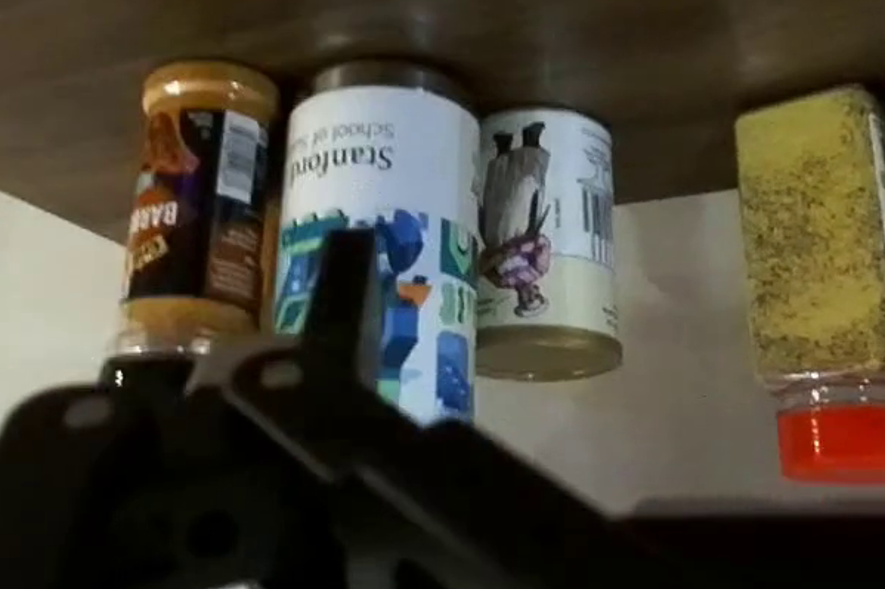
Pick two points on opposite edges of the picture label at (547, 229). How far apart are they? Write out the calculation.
Actual span: about 11.4 cm
Edges: (545, 108), (550, 381)
Apparent span = sqrt((550 - 545)^2 + (381 - 108)^2) = 273 px
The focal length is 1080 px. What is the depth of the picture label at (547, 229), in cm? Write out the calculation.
Distance = focal length * actual span / apparent span = 1080 * 11.4 / 273 = 45.1 cm
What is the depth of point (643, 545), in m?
0.08
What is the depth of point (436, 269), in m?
0.39
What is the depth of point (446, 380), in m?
0.37
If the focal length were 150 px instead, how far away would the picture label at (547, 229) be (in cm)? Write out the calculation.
Distance = focal length * actual span / apparent span = 150 * 11.4 / 273 = 6.3 cm
